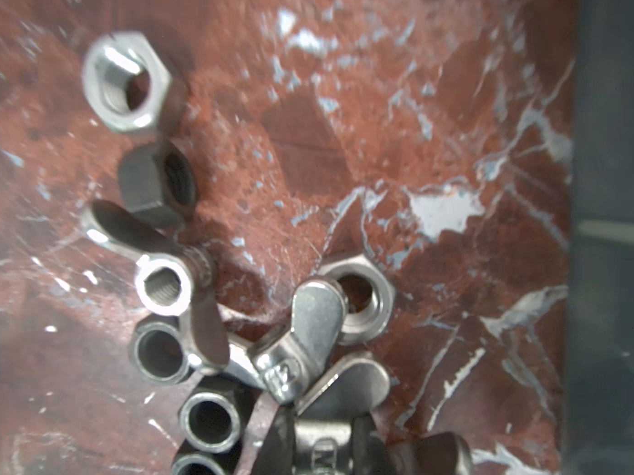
In this image, the depth of the spot at <112, 330> is roughly 11 cm.
As for the spot at <175, 87> and the spot at <19, 312>, the farther away is the spot at <19, 312>.
Seen from the camera, the spot at <172, 258> lies at a depth of 9 cm.
The z-distance from the camera to the spot at <548, 185> is 9 cm.
The photo places the spot at <539, 346> at a depth of 10 cm.
In camera coordinates, the spot at <448, 377> has a depth of 10 cm.
